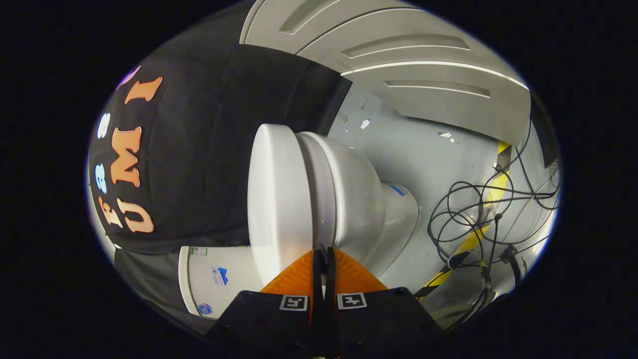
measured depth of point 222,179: 30 inches.
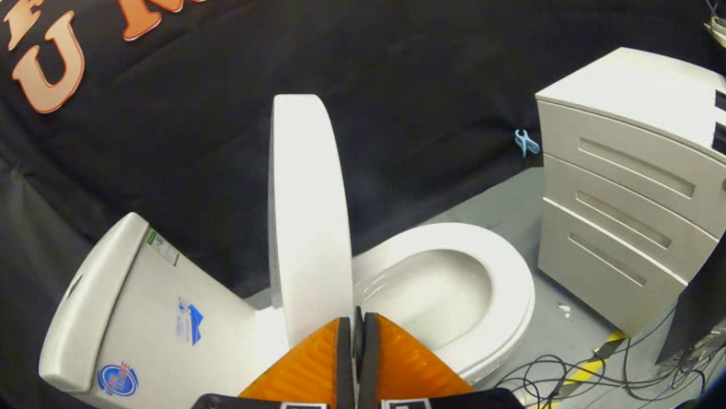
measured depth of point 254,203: 42 inches.
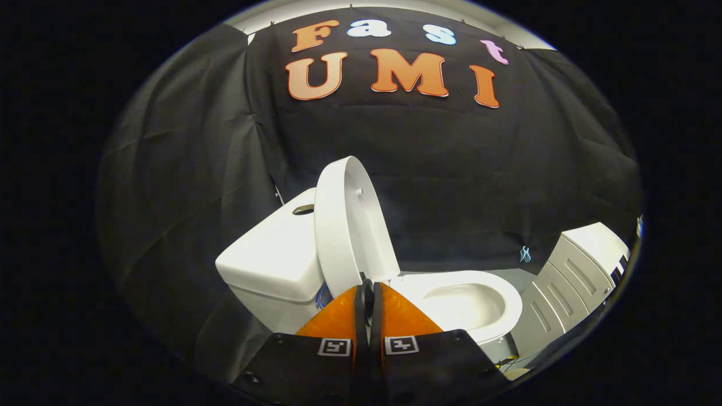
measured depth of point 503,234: 40 inches.
